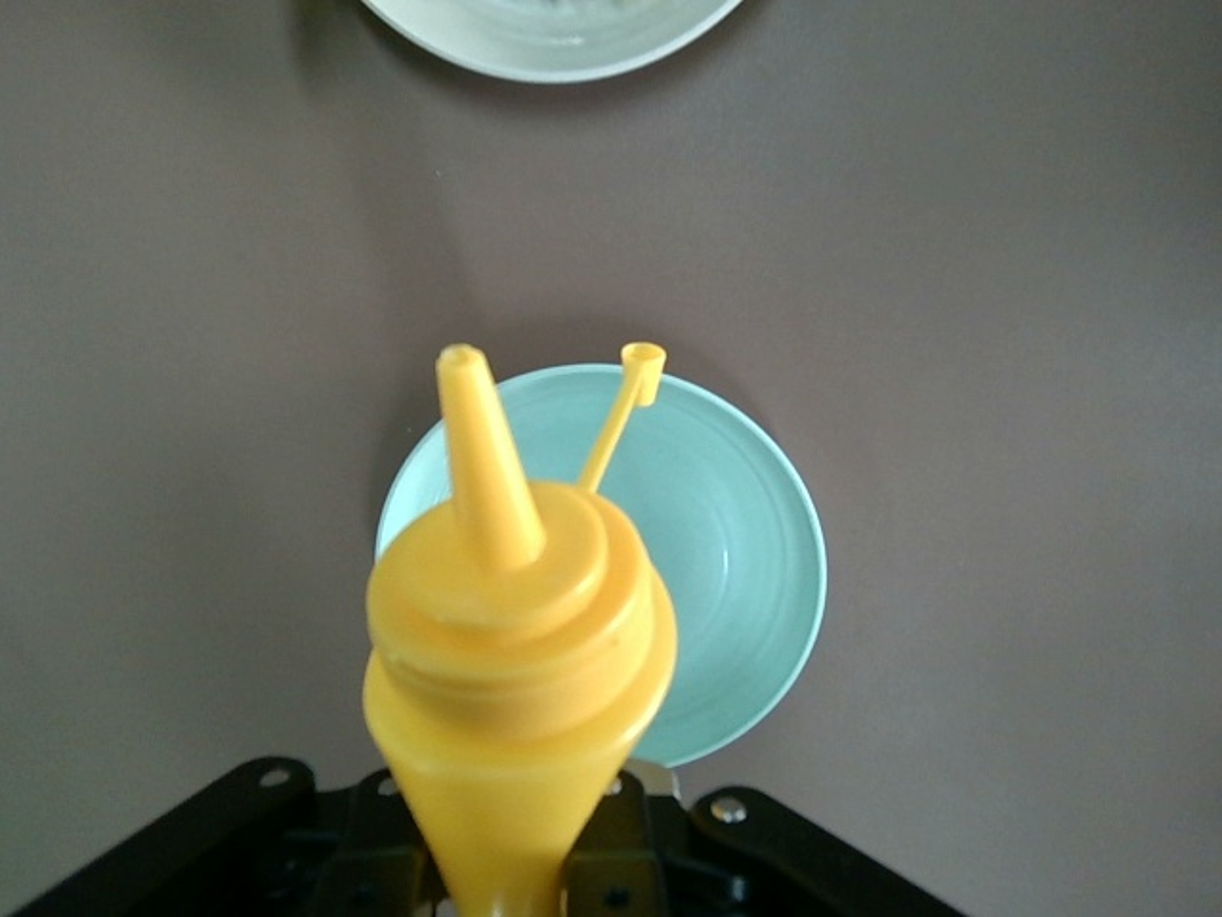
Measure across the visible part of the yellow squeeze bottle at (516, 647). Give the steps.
Actual size ≈ 4.3 cm
Endpoints: (367, 600), (666, 695)
Size in pixels = √((666 − 367)² + (695 − 600)²) = 314 px
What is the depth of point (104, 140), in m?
0.31
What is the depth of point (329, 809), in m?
0.11
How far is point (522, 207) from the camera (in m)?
0.31
